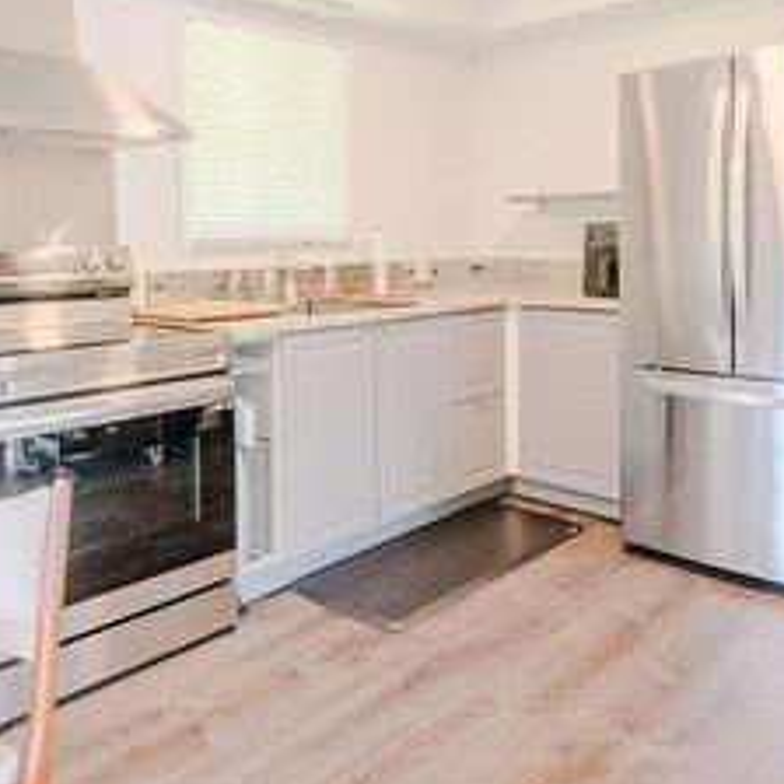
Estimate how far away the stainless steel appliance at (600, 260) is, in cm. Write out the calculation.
Edge pixels: (600, 221), (600, 298)
Physical span ≈ 32.2 cm
Apparent span = 298 - 221 = 77 px
Focal length ≈ 880 px
Depth = focal length * physical span / apparent span = 880 * 32.2 / 77 = 368.0 cm
